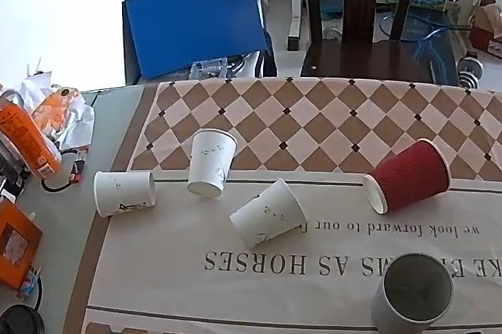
> If you crop this photo from the top edge downward, is the orange bottle at (9,113) the last of the two to be cut away, compared with the red paper cup at (409,177)?
(A) yes (B) no
B
> Which way, leftward or rightward in the camera's view, must the white paper cup at (272,213) be slid to knock into the orange bottle at (9,113)?
(A) leftward (B) rightward
A
> Scanning the image column by column from left to right, which do you reach first, the red paper cup at (409,177) or the orange bottle at (9,113)?
(A) the orange bottle (B) the red paper cup
A
> Would a gripper moving from the red paper cup at (409,177) to the white paper cup at (272,213) need to go rightward in the frame?
(A) yes (B) no
B
